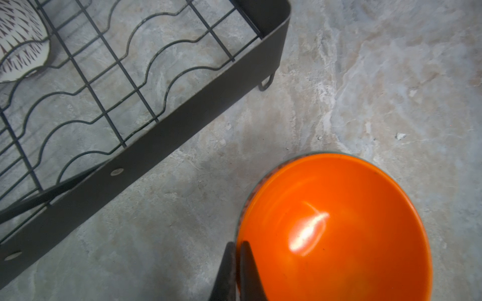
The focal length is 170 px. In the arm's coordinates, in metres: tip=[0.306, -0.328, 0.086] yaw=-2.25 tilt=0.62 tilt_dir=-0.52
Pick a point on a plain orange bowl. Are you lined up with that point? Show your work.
Plain orange bowl: pixel (332, 229)
Spot straight below the gripper: (243, 220)
Gap right in the picture ~ 0.067 m
Gap up in the picture ~ 0.003 m
Picture right, in the arm's axes = (cos(yaw), sin(yaw)) = (cos(-2.25), sin(-2.25)) = (-0.628, -0.778)
Picture up, in the arm's axes = (-sin(yaw), cos(yaw)) = (0.778, -0.628)
Move = gap right * picture right + gap up * picture up = 0.067 * (-0.628, -0.778) + 0.003 * (0.778, -0.628) = (-0.040, -0.054) m
Goal = tip + move = (0.306, -0.328) + (-0.040, -0.054) = (0.266, -0.382) m
Distance to move = sqrt((-0.040)**2 + (-0.054)**2) = 0.067 m
Lined up (within 0.02 m)? 0.067 >= 0.02, so no
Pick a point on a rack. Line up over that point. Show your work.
Rack: pixel (61, 202)
Spot straight below the gripper: (243, 220)
Gap right in the picture ~ -0.112 m
Gap up in the picture ~ 0.024 m
Picture right, in the arm's axes = (cos(yaw), sin(yaw)) = (cos(-2.25), sin(-2.25)) = (-0.628, -0.778)
Picture up, in the arm's axes = (-sin(yaw), cos(yaw)) = (0.778, -0.628)
Move = gap right * picture right + gap up * picture up = -0.112 * (-0.628, -0.778) + 0.024 * (0.778, -0.628) = (0.089, 0.072) m
Goal = tip + move = (0.306, -0.328) + (0.089, 0.072) = (0.395, -0.256) m
Distance to move = sqrt(0.089**2 + 0.072**2) = 0.114 m
Lined up before moving (within 0.02 m)? 0.114 >= 0.02, so no
